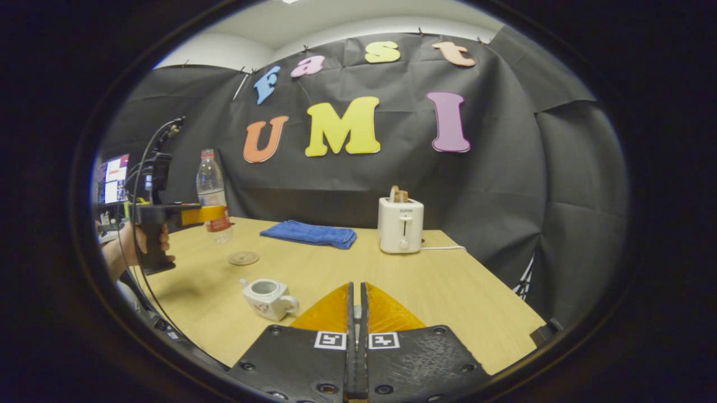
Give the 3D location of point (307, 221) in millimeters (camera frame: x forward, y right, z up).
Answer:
(836, -257, -86)

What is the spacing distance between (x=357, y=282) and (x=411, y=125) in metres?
0.672

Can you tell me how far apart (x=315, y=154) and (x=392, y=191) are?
426mm

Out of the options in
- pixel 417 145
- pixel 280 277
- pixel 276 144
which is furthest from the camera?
pixel 276 144

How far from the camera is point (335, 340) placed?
0.063 metres

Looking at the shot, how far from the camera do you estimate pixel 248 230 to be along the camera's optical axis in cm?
68.0

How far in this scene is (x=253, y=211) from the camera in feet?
2.951

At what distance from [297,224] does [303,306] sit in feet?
1.782

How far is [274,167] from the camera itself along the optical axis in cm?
83.8

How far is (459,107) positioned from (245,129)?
47.79 inches

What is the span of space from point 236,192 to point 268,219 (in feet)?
1.033

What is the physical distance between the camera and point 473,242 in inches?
25.05

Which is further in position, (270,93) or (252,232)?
(270,93)

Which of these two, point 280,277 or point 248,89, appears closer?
point 280,277

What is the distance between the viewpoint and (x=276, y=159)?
83.6 centimetres

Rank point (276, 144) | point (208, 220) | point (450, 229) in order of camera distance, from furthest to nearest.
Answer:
1. point (276, 144)
2. point (450, 229)
3. point (208, 220)

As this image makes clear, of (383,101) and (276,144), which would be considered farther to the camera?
(276,144)

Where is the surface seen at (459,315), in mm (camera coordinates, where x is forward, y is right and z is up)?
(211, 165, -208)

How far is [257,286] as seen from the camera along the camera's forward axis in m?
0.220

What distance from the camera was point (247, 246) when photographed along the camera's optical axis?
1.640 feet

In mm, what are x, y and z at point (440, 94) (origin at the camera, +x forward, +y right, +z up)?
(552, 333, 530)

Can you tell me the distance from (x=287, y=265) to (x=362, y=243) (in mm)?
284

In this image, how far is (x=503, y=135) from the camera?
0.501 m
